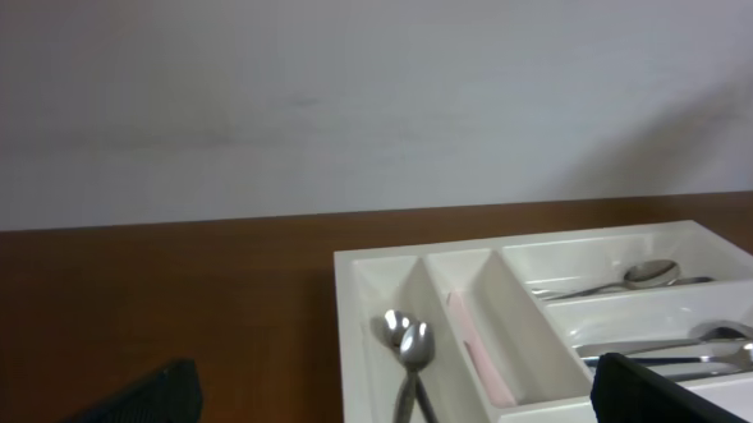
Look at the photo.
Q1. Tell me the sideways distance I'd have to cover to line up with the metal spoon at (417,349). (Unit: cm)
A1. 1.5cm right

Q2. Please estimate how far the metal spoon at (417,349) lies ahead of the gripper tips along its pointing axis. (Unit: cm)
A2. 20.8cm

Q3. left/right distance from the fingertips to the tray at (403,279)
(Unit: cm)
A3. 0.3cm right

Q4. Still short of the tray after the jaws advance 10cm straight ahead? (Y/N)
A4. Y

